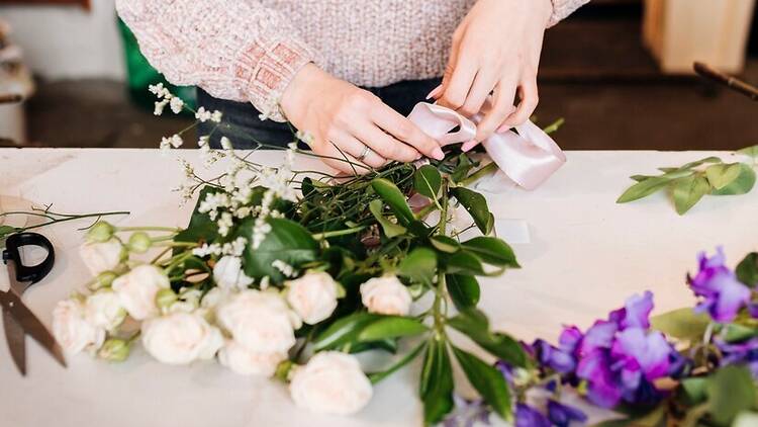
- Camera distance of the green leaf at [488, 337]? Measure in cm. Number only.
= 99.9
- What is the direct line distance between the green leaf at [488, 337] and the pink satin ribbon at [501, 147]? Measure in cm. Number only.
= 35.5
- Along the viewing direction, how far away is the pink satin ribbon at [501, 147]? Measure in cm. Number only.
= 131.0
